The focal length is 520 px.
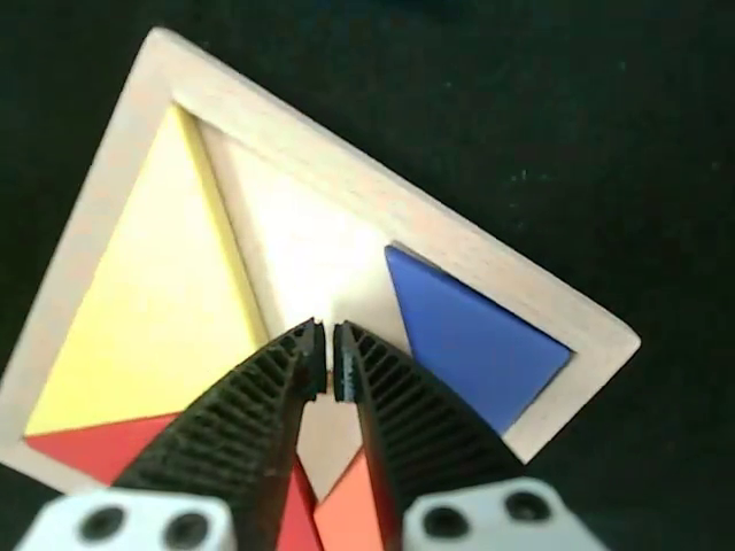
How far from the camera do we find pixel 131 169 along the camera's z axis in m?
0.118

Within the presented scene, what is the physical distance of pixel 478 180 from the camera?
0.121 meters

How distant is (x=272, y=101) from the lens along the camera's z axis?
0.112 m

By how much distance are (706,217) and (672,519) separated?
9.4 centimetres

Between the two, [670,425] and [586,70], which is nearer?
[586,70]

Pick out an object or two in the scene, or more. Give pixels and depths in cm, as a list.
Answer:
- yellow triangle (151, 311): 13.0 cm

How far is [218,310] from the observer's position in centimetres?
12.9

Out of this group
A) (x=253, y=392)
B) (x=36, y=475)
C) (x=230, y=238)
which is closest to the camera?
(x=253, y=392)

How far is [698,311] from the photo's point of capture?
13.1 centimetres

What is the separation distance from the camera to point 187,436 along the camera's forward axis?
0.093 m

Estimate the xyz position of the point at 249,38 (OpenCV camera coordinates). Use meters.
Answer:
(-0.024, -0.049, 0.112)

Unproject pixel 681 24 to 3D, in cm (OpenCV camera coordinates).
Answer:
(6.7, -5.1, 10.8)

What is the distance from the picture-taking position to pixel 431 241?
0.122 meters

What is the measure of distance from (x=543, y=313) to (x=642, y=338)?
2.9 cm

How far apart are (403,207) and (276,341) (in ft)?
0.138

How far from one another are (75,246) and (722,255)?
155 mm

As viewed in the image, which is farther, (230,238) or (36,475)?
(36,475)

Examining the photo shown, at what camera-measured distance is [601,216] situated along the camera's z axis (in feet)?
0.405
